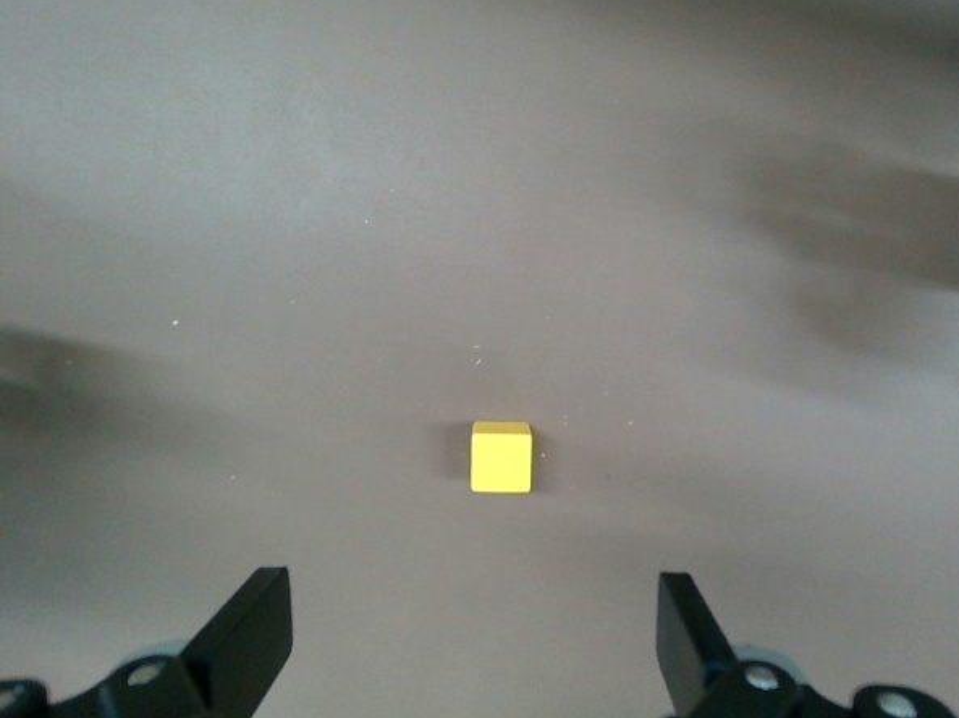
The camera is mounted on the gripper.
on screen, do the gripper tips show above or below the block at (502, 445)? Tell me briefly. In the photo, the gripper tips are below the block at (502, 445).
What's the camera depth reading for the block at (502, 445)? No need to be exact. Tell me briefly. It's 51 cm away.
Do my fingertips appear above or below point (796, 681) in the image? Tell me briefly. In the image, the fingertips are above point (796, 681).
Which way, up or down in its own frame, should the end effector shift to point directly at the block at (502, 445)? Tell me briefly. You'd move down.
